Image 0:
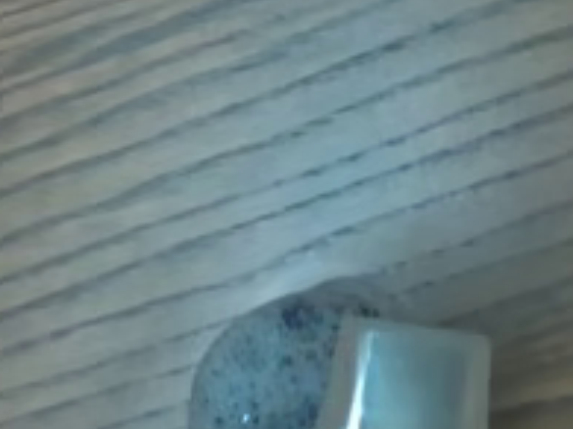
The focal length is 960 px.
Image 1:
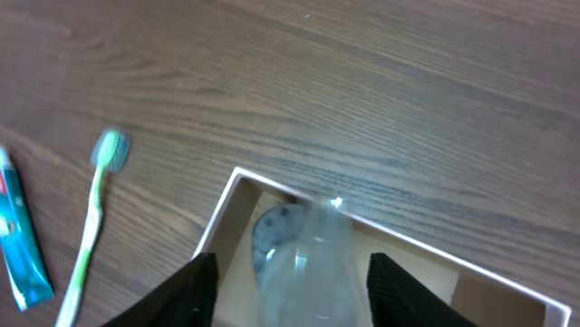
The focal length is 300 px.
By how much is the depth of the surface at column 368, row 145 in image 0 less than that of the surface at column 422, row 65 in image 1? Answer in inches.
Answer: 1.6in
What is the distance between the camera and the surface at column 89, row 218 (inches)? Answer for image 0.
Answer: 9.9in
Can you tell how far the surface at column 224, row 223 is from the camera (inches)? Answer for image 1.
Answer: 6.9in
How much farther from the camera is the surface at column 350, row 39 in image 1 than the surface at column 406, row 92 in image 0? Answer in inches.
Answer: 2.0in
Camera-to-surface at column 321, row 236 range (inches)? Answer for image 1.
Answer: 5.9in
